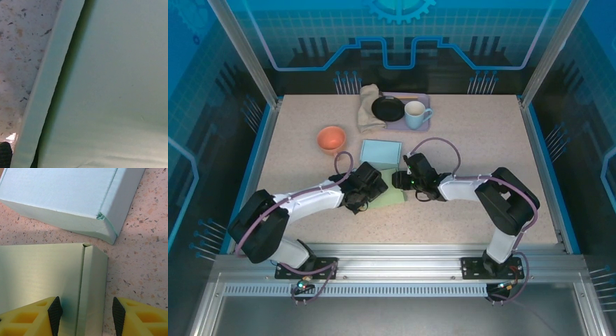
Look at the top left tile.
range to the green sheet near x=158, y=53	12.0 cm
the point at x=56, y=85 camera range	11.2 cm
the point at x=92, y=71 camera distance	11.2 cm
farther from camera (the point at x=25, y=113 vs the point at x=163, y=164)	the point at x=163, y=164
